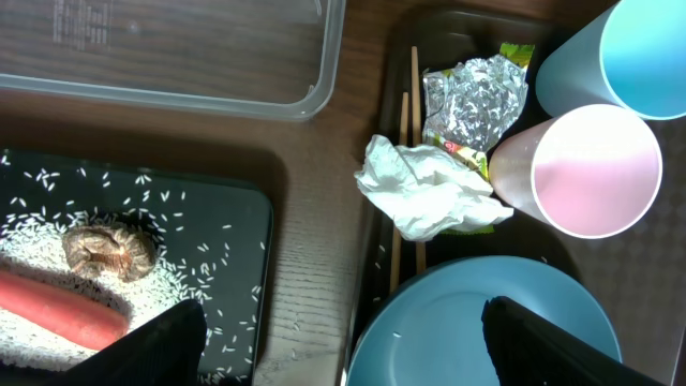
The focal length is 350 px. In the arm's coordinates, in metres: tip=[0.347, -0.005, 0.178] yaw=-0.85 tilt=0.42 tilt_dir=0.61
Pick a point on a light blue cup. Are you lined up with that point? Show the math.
Light blue cup: at (617, 65)
Going straight down, the gripper lands at: (333, 225)
Error right in the picture ≈ 0.205 m
Error up in the picture ≈ 0.122 m
Picture right, in the arm's axes = (cos(yaw), sin(yaw)) = (cos(-0.85), sin(-0.85)) = (0.660, -0.751)
Picture up, in the arm's axes = (-sin(yaw), cos(yaw)) = (0.751, 0.660)
Move = error right × picture right + error up × picture up = 0.205 × (0.660, -0.751) + 0.122 × (0.751, 0.660) = (0.227, -0.073) m
New position = tip + move = (0.347, -0.005) + (0.227, -0.073) = (0.574, -0.078) m
Length of the move = √(0.227² + (-0.073)²) = 0.238 m
Lined up (within 0.02 m)? 0.238 ≥ 0.02, so no
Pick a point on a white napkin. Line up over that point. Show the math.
White napkin: at (424, 189)
Going straight down, the gripper lands at: (333, 225)
Error right in the picture ≈ 0.063 m
Error up in the picture ≈ 0.031 m
Picture right, in the arm's axes = (cos(yaw), sin(yaw)) = (cos(-0.85), sin(-0.85)) = (0.660, -0.751)
Picture up, in the arm's axes = (-sin(yaw), cos(yaw)) = (0.751, 0.660)
Move = error right × picture right + error up × picture up = 0.063 × (0.660, -0.751) + 0.031 × (0.751, 0.660) = (0.065, -0.027) m
New position = tip + move = (0.347, -0.005) + (0.065, -0.027) = (0.412, -0.032) m
Length of the move = √(0.065² + (-0.027)²) = 0.070 m
Lined up before moving (within 0.02 m)? 0.070 ≥ 0.02, so no
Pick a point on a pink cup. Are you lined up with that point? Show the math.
Pink cup: at (575, 171)
Going straight down, the gripper lands at: (333, 225)
Error right in the picture ≈ 0.169 m
Error up in the picture ≈ 0.045 m
Picture right, in the arm's axes = (cos(yaw), sin(yaw)) = (cos(-0.85), sin(-0.85)) = (0.660, -0.751)
Picture up, in the arm's axes = (-sin(yaw), cos(yaw)) = (0.751, 0.660)
Move = error right × picture right + error up × picture up = 0.169 × (0.660, -0.751) + 0.045 × (0.751, 0.660) = (0.145, -0.097) m
New position = tip + move = (0.347, -0.005) + (0.145, -0.097) = (0.492, -0.102) m
Length of the move = √(0.145² + (-0.097)²) = 0.174 m
Lined up (within 0.02 m)? 0.174 ≥ 0.02, so no
